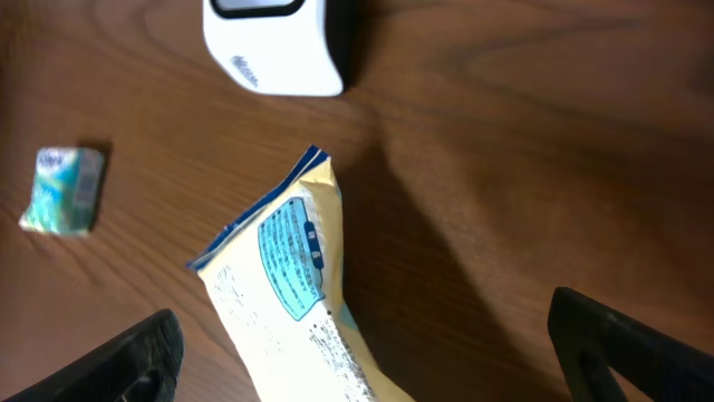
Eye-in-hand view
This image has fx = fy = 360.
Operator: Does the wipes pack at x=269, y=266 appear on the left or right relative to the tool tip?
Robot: left
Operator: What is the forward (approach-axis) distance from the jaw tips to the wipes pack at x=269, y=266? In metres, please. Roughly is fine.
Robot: 0.07 metres
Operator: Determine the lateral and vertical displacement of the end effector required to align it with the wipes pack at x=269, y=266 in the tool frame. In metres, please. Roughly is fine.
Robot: left by 0.04 metres and down by 0.03 metres
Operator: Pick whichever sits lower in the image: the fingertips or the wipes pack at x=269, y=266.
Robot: the fingertips
